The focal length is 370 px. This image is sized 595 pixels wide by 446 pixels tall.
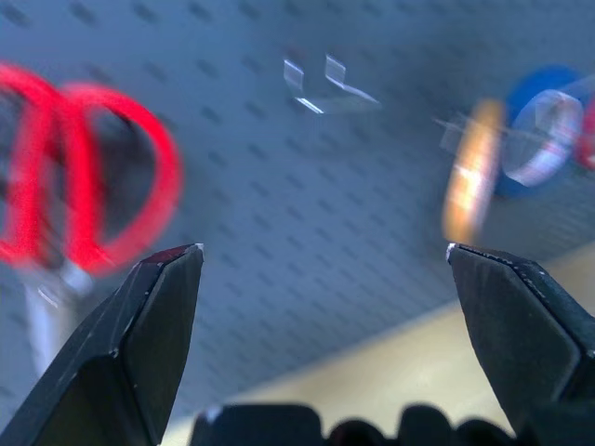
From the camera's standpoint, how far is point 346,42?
19.6cm

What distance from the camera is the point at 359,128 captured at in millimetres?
229

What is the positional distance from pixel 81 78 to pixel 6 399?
18.5 centimetres

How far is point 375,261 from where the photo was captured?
11.66 inches

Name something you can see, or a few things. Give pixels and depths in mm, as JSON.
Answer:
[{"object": "bare metal hook", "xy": [320, 87], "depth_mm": 203}]

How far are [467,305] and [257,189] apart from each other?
0.477 ft

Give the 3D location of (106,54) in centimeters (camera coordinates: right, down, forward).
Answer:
(-8.0, -7.1, 15.0)

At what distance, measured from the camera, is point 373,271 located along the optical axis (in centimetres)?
30.0

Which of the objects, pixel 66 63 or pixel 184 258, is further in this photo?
pixel 66 63

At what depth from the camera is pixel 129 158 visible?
0.562 ft

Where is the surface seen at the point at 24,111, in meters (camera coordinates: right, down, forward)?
(-0.103, -0.043, 0.136)

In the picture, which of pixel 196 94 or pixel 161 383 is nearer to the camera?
pixel 161 383

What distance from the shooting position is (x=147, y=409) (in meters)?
0.068

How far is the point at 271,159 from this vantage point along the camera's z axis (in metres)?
0.213

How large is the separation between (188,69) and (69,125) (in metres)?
0.058

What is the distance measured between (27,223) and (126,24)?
0.291 ft

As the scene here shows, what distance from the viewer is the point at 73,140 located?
141 millimetres

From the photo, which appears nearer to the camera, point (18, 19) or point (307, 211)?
point (18, 19)
